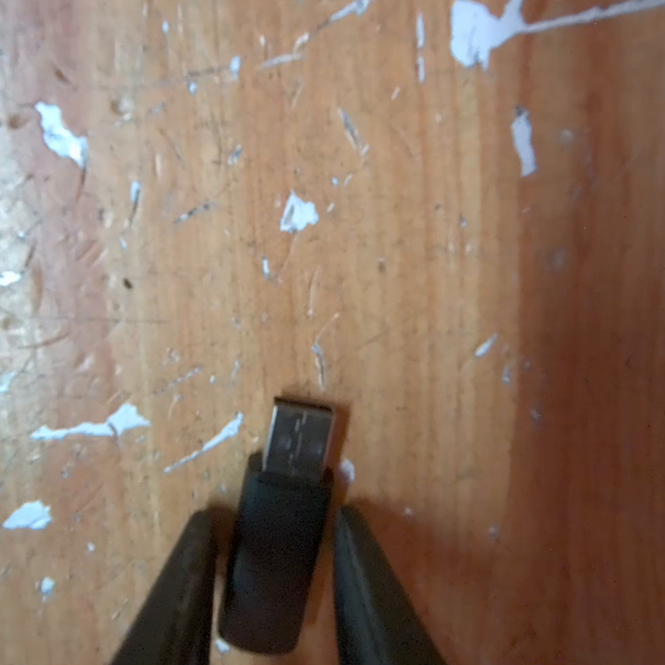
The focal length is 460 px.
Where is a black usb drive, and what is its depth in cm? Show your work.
Position in the image: (288, 476)
Endpoints: (252, 652), (305, 404)
Span in pixels = √((305 − 252)² + (652 − 404)²) = 254 px
Real span ≈ 5.2 cm
Distance from the camera = focal length × real span ÷ span in pixels = 460 × 5.2 ÷ 254 = 9.4 cm
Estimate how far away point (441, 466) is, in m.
0.097
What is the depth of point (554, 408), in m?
0.095
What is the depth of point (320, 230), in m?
0.087
